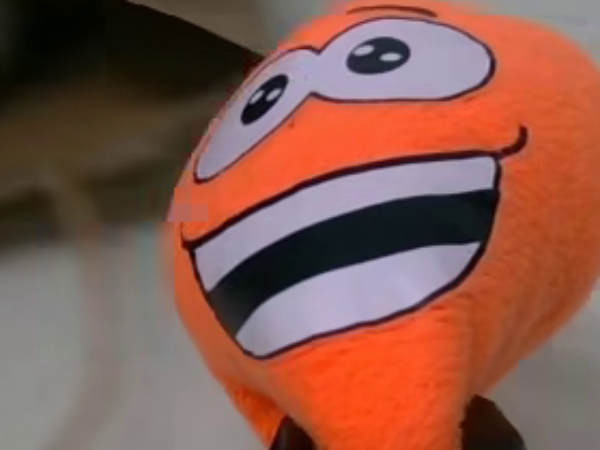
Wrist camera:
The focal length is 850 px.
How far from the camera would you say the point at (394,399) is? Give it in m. 0.075m
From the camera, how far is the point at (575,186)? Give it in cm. 10.1cm
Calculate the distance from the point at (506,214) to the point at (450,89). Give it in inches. 0.7in
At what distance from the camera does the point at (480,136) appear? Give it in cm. 9.5cm
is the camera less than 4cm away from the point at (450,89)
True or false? False
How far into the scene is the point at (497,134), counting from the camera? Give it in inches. 3.8in
